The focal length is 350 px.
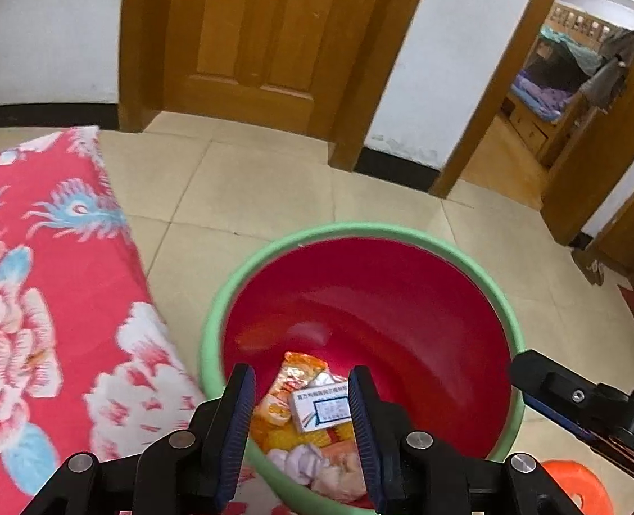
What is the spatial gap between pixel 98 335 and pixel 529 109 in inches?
146.26

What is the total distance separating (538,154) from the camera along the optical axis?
2457mm

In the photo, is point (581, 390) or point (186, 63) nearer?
point (581, 390)

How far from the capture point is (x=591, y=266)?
59.99 inches

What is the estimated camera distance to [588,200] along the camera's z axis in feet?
4.775

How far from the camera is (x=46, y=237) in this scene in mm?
187

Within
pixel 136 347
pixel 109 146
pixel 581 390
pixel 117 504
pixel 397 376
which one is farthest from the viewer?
pixel 109 146

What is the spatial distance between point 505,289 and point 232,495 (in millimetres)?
1350

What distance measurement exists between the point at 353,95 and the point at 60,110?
1.233m

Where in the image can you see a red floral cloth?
[4,321]

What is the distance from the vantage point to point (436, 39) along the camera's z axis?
3.167ft

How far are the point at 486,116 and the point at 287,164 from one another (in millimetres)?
810

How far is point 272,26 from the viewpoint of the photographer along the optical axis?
1.128 metres

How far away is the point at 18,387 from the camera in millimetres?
121

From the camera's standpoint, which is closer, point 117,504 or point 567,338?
point 117,504

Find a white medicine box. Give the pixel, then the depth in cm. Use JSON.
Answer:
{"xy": [321, 409], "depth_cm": 36.8}

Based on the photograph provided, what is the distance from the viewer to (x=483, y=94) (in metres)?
1.101

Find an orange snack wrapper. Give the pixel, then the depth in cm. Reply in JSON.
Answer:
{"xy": [296, 378], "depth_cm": 39.6}

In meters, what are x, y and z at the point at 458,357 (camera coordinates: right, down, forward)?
(0.140, 0.095, 0.310)

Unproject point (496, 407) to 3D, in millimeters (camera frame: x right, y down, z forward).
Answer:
(146, 118, 235)
